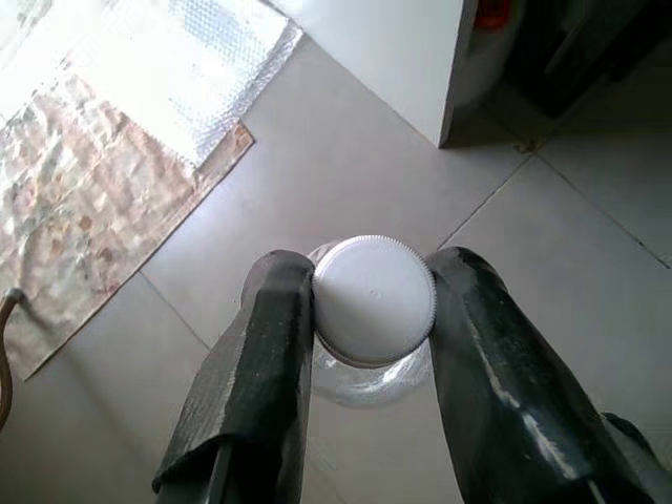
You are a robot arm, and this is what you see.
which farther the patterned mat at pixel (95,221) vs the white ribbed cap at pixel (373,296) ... the patterned mat
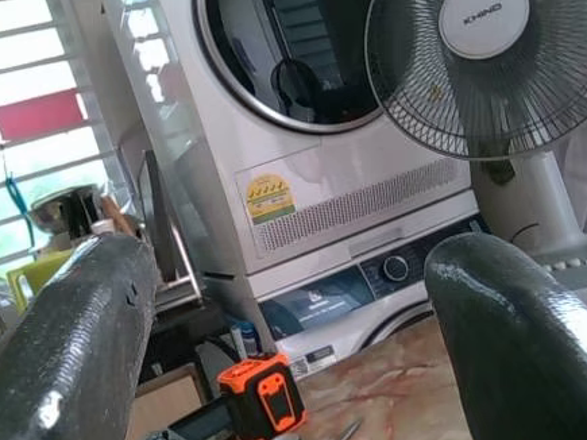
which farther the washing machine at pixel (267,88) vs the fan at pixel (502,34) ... the washing machine
